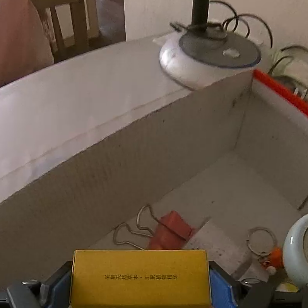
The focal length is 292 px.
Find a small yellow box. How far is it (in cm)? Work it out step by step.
Position in the image: (141, 282)
Edge pixels: (71, 284), (209, 284)
Apparent span = 209 - 71 = 138 px
Physical span ≈ 6.2 cm
Depth = focal length · physical span / apparent span = 292 · 6.2 / 138 = 13.1 cm
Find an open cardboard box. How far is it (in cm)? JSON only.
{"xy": [82, 180], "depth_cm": 18.6}
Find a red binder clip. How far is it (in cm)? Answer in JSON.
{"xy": [171, 228], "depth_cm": 23.2}
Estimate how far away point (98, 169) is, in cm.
19.0
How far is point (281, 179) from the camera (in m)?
0.261
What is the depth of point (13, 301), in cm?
8.7
